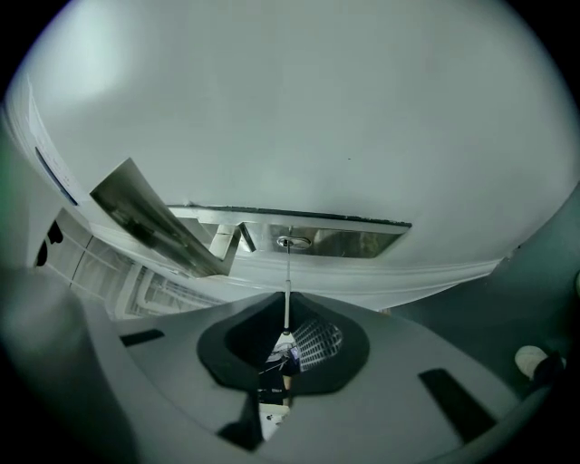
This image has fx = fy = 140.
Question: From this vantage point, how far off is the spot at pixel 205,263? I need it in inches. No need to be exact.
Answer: ~4 in

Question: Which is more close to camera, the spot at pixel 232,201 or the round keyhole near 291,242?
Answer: The spot at pixel 232,201

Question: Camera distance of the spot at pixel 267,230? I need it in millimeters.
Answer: ~136 mm

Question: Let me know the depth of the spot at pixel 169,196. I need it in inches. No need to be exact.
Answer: ~5 in

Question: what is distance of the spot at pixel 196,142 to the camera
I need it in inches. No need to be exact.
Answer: ~3 in

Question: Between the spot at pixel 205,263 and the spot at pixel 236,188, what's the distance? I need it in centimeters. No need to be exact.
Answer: ~7 cm

